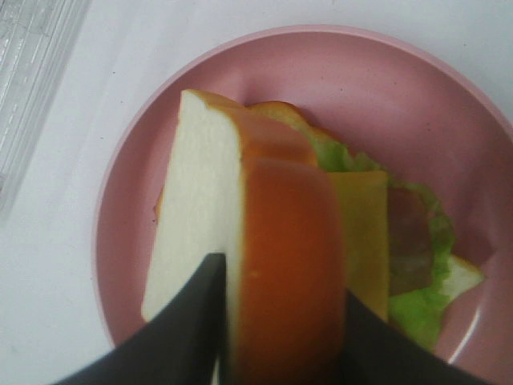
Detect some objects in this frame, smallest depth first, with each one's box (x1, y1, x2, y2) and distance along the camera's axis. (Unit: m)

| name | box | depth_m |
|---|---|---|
| yellow cheese slice | [329, 171, 390, 321] | 0.139 |
| ham slice | [387, 188, 433, 295] | 0.160 |
| green lettuce leaf | [307, 136, 454, 350] | 0.166 |
| pink plate | [95, 26, 513, 383] | 0.184 |
| clear plastic container | [0, 0, 90, 217] | 0.231 |

